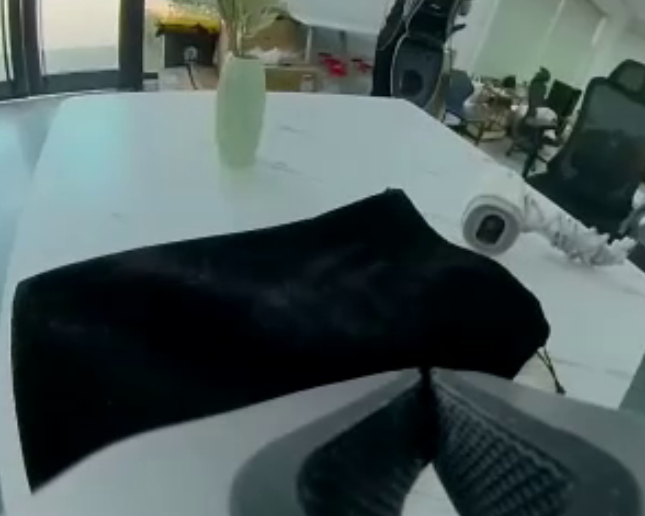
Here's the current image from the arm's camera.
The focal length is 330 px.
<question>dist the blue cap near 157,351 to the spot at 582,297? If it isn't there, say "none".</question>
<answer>none</answer>
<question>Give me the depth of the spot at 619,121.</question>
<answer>103.4cm</answer>
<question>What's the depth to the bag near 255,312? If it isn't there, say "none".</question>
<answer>23.4cm</answer>
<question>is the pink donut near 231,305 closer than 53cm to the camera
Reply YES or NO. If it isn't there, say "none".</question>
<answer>none</answer>
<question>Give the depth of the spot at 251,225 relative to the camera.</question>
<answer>33.4cm</answer>
